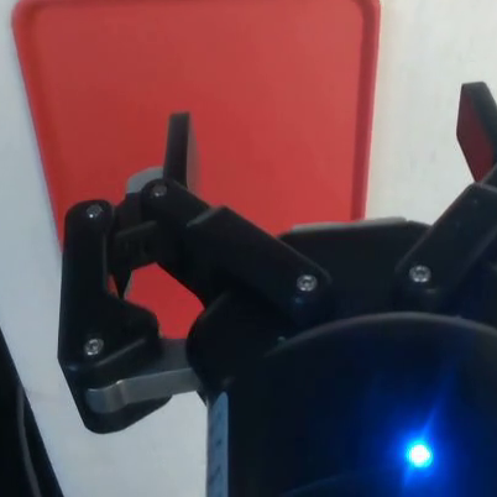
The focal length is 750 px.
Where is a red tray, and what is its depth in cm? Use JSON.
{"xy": [193, 90], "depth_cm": 57.5}
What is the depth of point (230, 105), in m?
0.58
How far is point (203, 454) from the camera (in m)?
0.83
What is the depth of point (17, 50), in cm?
54.3
